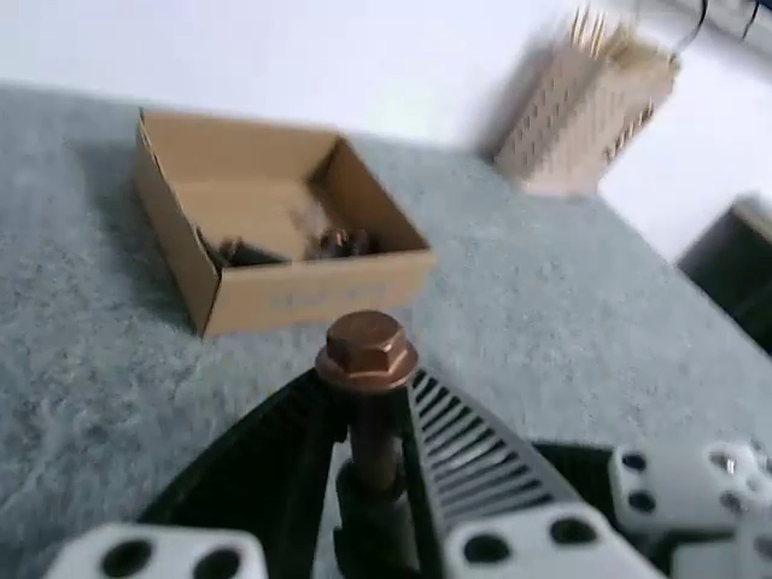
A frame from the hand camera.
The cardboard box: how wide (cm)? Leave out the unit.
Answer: 16.6
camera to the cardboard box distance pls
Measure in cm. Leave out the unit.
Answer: 39.1
